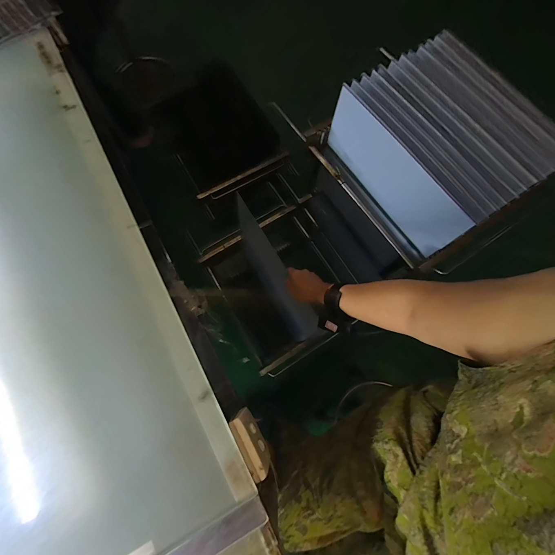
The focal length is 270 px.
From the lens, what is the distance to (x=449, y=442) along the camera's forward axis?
0.857 feet

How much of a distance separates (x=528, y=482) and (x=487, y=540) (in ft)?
0.195

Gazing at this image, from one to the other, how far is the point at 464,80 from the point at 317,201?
482mm

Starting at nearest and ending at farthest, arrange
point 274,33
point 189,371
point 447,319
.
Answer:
point 447,319
point 189,371
point 274,33

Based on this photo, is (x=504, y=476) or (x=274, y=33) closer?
(x=504, y=476)

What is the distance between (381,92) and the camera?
23.51 inches

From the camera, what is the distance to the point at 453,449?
0.845ft

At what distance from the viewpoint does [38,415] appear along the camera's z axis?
2.011 ft

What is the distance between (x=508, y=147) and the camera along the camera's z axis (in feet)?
1.846

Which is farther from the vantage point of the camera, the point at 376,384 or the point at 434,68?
the point at 376,384

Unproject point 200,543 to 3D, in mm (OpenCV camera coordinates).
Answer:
(-91, 317, 327)

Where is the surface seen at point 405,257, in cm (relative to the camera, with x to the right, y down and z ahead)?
(30.2, -4.8, 64.9)

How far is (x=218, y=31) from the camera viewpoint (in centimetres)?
100.7

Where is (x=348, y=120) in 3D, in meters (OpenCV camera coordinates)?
(0.165, -0.364, 0.637)

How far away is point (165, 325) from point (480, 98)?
2.600 feet

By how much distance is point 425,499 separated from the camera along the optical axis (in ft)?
1.112

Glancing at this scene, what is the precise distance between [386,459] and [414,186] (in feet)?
1.728

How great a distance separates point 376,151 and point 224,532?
0.728 m

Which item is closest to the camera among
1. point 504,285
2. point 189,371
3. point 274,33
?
point 504,285

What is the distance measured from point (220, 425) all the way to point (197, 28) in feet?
4.302

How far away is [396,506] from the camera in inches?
15.98

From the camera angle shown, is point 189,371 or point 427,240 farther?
point 427,240

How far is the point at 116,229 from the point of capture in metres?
0.452
